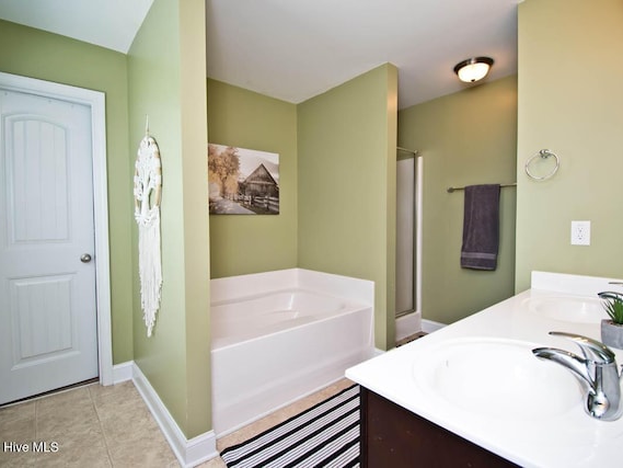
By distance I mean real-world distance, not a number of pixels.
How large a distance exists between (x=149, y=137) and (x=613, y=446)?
7.22 ft

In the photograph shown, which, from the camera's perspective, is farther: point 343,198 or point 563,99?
point 343,198

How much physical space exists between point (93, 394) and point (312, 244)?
213 cm

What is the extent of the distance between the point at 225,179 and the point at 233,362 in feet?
5.42

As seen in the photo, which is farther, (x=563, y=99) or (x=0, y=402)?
(x=0, y=402)

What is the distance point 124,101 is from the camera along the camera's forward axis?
7.61 feet

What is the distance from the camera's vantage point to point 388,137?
2.44 m

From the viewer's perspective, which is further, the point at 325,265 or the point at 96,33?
the point at 325,265

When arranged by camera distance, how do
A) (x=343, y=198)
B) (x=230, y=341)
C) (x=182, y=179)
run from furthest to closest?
(x=343, y=198) → (x=230, y=341) → (x=182, y=179)

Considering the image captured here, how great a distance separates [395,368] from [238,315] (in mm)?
2150

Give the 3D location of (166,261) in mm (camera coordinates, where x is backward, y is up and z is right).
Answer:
(-1665, -151, -801)

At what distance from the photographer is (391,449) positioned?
0.72 metres

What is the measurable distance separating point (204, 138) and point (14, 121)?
1525 millimetres

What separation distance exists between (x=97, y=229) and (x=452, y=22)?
2.81 metres

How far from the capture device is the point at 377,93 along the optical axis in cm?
248

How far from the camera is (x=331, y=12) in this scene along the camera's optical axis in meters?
1.83

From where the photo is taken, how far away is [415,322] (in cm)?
320

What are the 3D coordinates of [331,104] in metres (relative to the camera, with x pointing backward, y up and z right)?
(-2.90, 1.24, 0.19)

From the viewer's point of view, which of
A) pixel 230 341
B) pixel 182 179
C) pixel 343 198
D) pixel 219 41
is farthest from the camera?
pixel 343 198

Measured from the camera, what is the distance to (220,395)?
5.49 feet

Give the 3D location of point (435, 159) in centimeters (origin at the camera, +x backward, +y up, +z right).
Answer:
(-312, 77, 127)

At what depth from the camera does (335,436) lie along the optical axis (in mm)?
1700

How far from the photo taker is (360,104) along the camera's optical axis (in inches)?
103
